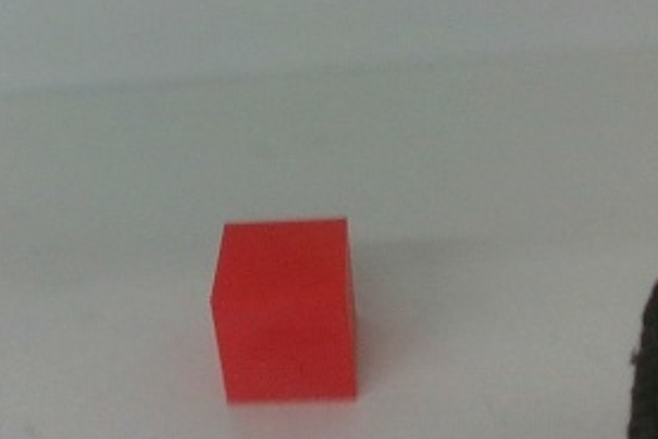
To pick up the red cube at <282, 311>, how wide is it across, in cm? Approximately 5.0 centimeters
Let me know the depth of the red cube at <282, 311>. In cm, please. Approximately 38.2 centimeters
